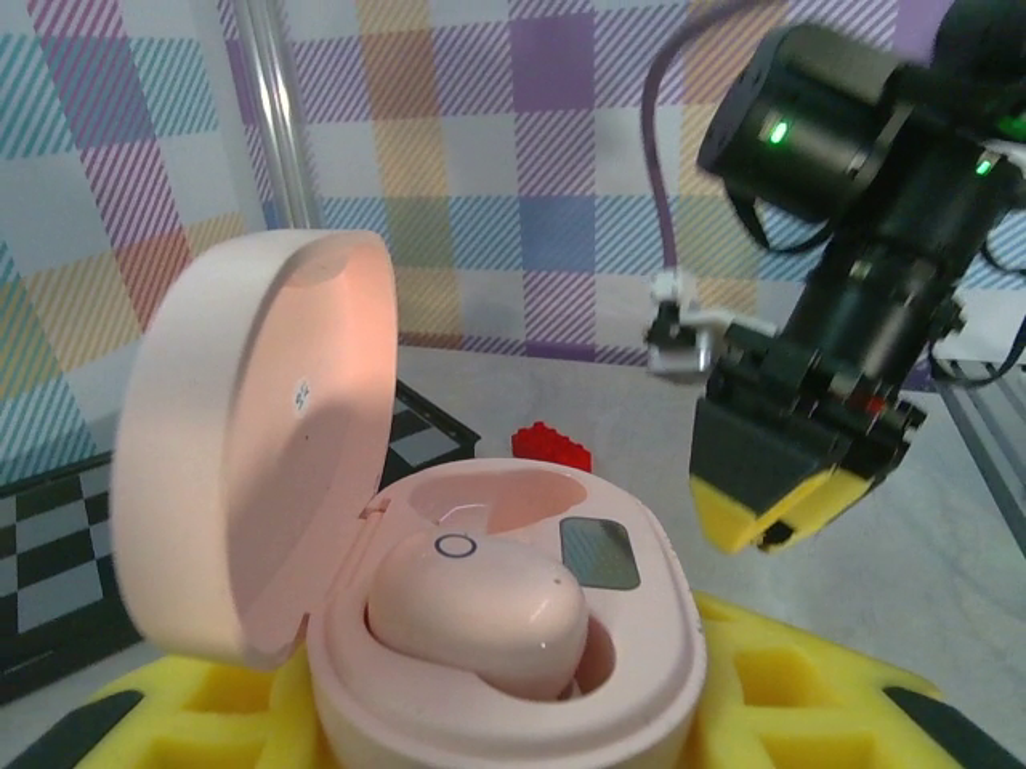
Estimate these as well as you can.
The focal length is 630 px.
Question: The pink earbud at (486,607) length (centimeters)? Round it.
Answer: 2 cm

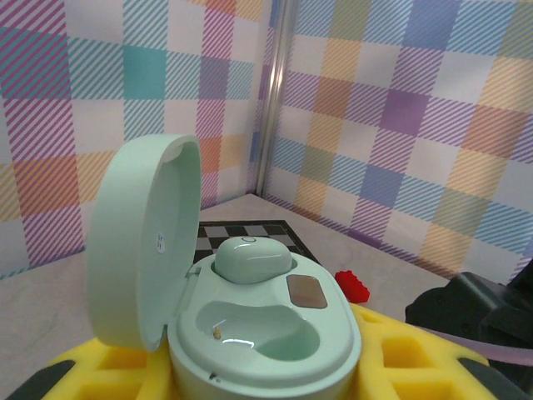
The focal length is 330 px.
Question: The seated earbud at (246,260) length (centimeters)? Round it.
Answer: 2 cm

